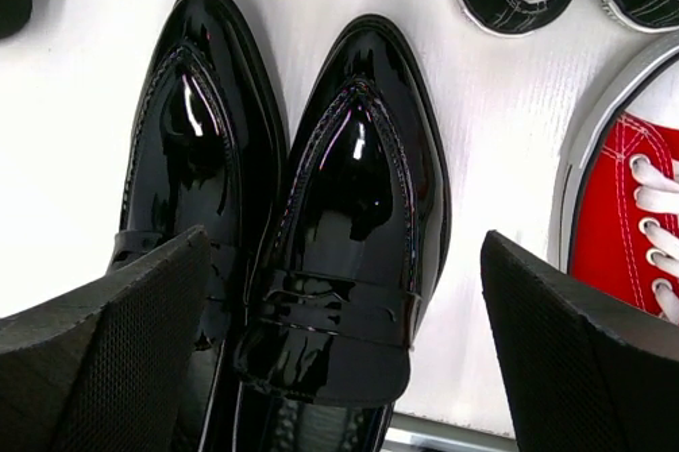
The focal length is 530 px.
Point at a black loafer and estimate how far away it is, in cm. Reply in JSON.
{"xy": [355, 244], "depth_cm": 26.8}
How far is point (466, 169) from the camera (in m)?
0.310
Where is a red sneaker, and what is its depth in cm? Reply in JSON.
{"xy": [670, 157], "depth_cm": 25.0}
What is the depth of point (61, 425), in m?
0.074
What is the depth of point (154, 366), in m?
0.107
